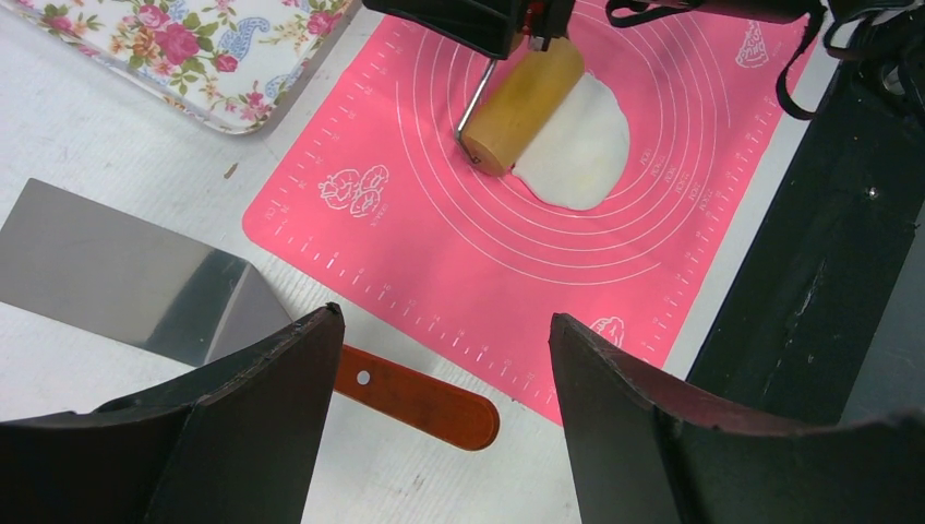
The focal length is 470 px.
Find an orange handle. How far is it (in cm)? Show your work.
Pixel: (444, 409)
Opposite edges: (407, 423), (426, 375)
Size in pixels = sqrt((426 - 407)^2 + (423 - 375)^2) = 52 px
Actual size ≈ 2.4 cm
Depth = focal length * actual size / size in pixels = 470 * 2.4 / 52 = 21.7 cm
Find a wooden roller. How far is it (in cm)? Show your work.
Pixel: (508, 119)
Opposite edges: (476, 159), (569, 41)
Size in pixels = sqrt((569 - 476)^2 + (159 - 41)^2) = 150 px
Actual size ≈ 9.7 cm
Depth = focal length * actual size / size in pixels = 470 * 9.7 / 150 = 30.4 cm
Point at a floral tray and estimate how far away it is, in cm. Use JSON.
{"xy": [216, 54], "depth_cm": 29.8}
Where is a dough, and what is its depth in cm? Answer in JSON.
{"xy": [569, 166], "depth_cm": 34.0}
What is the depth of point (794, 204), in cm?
38.0
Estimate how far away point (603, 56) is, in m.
0.36
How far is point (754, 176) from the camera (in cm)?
37.6
